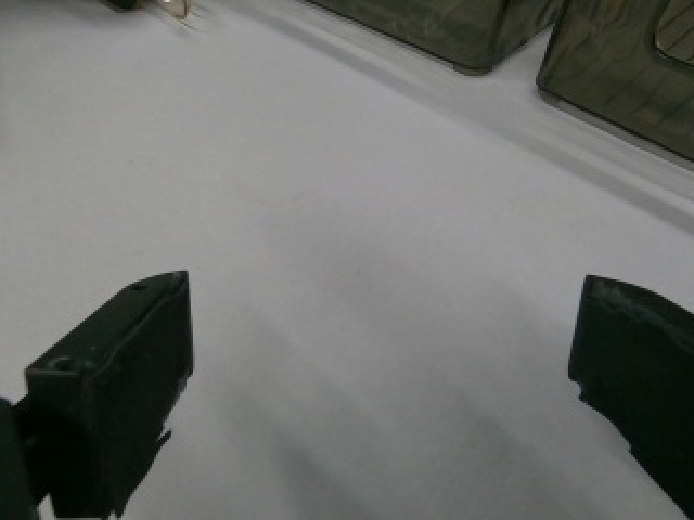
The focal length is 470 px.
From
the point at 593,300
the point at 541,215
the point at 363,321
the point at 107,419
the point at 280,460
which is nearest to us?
the point at 107,419

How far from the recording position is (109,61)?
0.740 ft

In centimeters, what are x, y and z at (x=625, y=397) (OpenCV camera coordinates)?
(4.6, 2.3, 7.9)

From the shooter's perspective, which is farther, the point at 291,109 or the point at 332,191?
the point at 291,109

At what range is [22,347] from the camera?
13.2 cm

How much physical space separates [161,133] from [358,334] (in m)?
0.122

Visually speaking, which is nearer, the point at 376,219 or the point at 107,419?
the point at 107,419

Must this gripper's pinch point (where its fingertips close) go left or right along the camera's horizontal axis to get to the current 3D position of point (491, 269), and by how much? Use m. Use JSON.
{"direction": "right", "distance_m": 0.038}

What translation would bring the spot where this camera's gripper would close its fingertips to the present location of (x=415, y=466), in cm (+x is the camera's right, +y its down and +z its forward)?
(1.0, 4.2, -0.2)

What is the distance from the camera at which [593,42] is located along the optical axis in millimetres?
174

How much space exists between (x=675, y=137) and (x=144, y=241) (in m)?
0.190

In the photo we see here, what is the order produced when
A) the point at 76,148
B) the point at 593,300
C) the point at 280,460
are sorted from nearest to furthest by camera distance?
the point at 593,300 → the point at 280,460 → the point at 76,148

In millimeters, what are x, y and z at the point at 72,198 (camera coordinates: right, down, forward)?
(-100, -23, 169)

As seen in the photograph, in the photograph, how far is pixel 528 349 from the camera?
12.8cm

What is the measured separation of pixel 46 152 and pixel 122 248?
69 mm

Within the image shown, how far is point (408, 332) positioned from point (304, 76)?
0.135 m

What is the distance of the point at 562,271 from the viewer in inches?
5.63

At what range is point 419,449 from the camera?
113 millimetres

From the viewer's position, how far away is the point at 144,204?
0.544ft

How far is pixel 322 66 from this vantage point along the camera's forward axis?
0.709 ft

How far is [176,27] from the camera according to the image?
24.4 cm

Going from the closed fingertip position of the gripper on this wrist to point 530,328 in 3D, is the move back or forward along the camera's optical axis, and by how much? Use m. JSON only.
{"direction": "forward", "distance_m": 0.019}

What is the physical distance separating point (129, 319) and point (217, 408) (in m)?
0.059

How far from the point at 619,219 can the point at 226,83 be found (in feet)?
0.549

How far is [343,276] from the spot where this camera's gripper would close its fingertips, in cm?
3.2

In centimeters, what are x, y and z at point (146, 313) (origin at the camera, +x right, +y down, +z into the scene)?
(-3.1, 0.8, 7.2)
